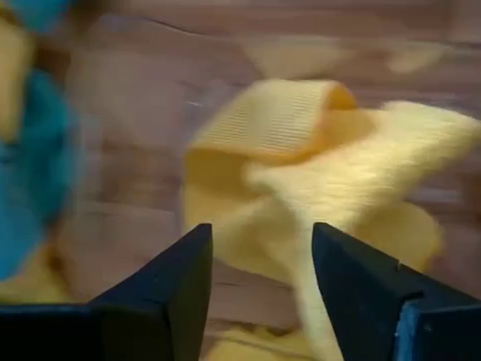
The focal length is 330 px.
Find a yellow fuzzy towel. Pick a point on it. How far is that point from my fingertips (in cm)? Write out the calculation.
Where the fingertips would meet: pixel (268, 237), depth: about 10.9 cm
Yellow fuzzy towel: pixel (301, 159), depth: about 19.8 cm
Forward = object depth - fingertip depth = 19.8 - 10.9 = 8.9 cm
Right of the fingertips: about 2.9 cm
Down from the fingertips: about -3.2 cm
Total distance = sqrt(forward^2 + right^2 + down^2) = sqrt(8.9^2 + 2.9^2 + (-3.2)^2) = 9.9 cm
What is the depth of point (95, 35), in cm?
27.8
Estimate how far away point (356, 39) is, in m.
0.23
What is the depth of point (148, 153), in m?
0.28
